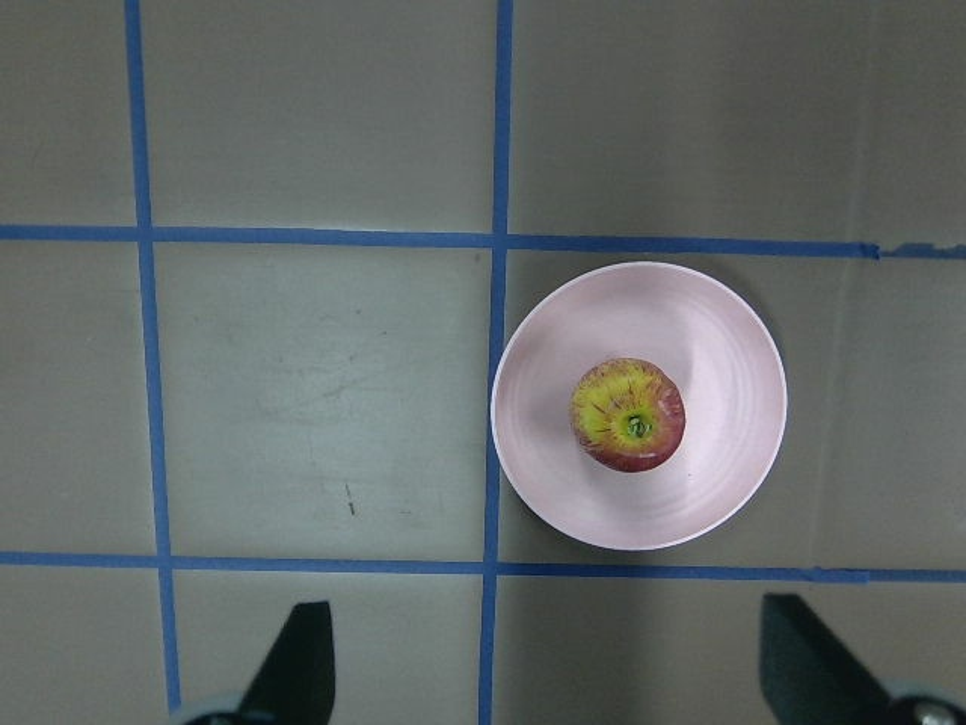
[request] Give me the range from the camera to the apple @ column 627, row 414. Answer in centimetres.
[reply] about 42.5 cm
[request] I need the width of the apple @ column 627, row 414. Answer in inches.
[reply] about 2.8 in
